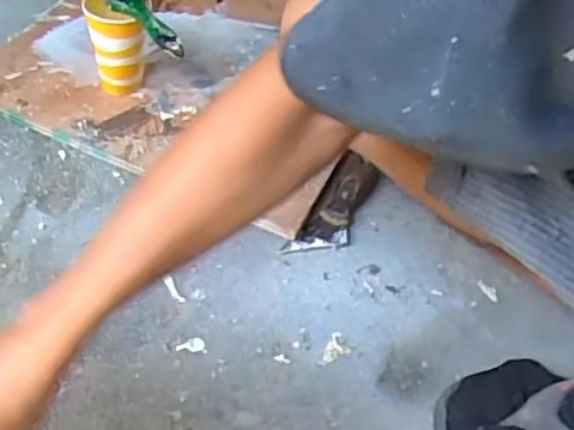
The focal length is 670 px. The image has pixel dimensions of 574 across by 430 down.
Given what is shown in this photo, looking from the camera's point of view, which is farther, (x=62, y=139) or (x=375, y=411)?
(x=62, y=139)

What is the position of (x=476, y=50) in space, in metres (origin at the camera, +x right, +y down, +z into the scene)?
(0.069, -0.061, 0.262)

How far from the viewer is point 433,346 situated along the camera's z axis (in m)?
0.677

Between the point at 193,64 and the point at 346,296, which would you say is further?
the point at 193,64

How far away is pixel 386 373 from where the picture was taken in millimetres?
653

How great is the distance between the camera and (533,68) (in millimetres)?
269

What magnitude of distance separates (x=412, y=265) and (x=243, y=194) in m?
0.412

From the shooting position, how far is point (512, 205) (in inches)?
17.24

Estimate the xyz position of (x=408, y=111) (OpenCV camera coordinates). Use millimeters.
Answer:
(54, -48, 319)

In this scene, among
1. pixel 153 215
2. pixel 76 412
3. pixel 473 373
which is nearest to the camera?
pixel 153 215

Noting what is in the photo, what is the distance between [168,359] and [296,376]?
120 mm

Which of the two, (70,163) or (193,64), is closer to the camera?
(70,163)

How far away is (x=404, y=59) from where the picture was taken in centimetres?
29.5

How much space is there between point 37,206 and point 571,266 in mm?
531

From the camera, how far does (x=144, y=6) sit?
28.99 inches

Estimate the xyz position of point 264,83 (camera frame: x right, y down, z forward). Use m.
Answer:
(-0.013, -0.068, 0.347)

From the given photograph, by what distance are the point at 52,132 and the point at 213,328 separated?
0.325 m

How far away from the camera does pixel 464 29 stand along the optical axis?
0.848 ft

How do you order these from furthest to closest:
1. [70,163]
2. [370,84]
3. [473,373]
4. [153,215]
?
[70,163], [473,373], [153,215], [370,84]

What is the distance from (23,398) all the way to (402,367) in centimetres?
37.7

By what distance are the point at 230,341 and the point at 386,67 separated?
405 mm

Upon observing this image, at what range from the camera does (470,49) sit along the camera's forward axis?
0.263 meters

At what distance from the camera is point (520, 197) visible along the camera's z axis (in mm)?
436
